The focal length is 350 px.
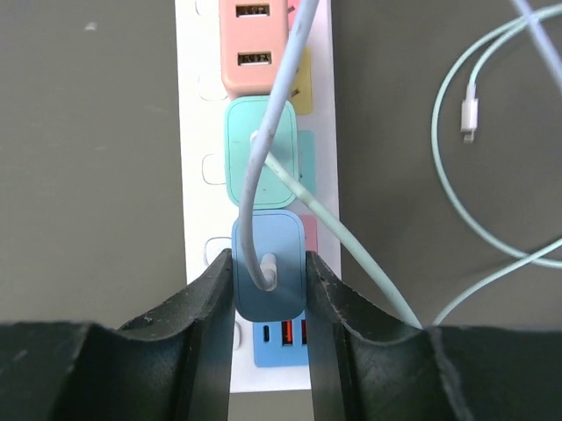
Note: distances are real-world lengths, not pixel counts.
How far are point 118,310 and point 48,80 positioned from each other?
163 mm

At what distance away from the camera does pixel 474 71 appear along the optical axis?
190 millimetres

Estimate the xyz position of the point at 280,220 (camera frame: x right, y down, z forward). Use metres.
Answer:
(0.000, 0.003, 0.131)

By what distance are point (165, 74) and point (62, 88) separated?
0.074 meters

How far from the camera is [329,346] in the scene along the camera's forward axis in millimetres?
86

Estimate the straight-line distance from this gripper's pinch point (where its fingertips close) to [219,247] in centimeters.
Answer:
4.6

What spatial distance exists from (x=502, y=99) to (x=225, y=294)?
7.35 inches

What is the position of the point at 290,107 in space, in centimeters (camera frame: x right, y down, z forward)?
(0.3, -4.0, 12.9)

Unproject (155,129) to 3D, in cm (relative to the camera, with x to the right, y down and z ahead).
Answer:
(-8.1, -5.4, 22.1)

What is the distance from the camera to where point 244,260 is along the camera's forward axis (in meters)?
0.121

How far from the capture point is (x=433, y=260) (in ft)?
0.659

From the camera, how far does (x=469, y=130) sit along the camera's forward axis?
0.632ft

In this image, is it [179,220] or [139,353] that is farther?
[179,220]

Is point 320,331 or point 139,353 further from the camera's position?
point 320,331

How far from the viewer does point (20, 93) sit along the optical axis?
23.4cm

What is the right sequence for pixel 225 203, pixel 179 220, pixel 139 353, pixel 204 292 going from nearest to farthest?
pixel 139 353 → pixel 204 292 → pixel 225 203 → pixel 179 220

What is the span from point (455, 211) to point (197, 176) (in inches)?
5.79

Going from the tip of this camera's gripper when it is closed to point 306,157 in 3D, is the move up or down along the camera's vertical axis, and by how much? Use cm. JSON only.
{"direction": "up", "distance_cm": 4.8}

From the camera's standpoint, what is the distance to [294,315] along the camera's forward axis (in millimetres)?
131

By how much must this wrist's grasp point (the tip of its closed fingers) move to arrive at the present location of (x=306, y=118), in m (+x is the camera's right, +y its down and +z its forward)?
(0.017, -0.067, 0.021)

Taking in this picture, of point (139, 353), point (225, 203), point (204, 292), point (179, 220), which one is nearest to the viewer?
point (139, 353)

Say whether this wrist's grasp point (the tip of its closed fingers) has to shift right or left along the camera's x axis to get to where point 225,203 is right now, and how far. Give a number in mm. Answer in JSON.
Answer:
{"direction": "left", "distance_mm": 26}

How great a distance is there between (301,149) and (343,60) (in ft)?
0.234

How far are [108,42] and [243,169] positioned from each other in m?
0.165

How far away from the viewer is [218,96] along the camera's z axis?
0.177 m

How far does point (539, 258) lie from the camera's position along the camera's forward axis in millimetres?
192

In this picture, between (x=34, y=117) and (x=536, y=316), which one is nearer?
(x=536, y=316)
